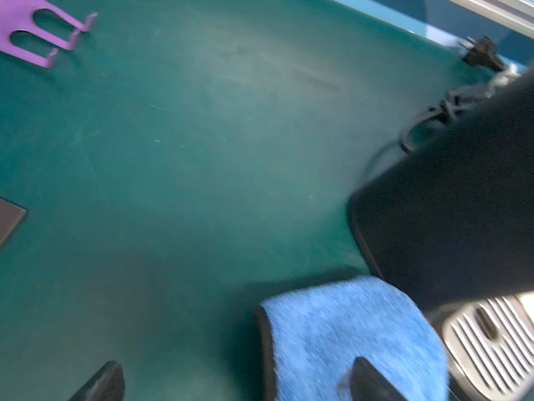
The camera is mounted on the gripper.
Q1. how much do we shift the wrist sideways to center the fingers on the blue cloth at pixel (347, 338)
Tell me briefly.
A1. 68mm right, more or less.

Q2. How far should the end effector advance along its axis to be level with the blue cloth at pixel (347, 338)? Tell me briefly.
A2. Approx. 49mm.

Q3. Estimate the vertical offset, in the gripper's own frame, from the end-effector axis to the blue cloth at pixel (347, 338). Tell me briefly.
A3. Move 61mm down.

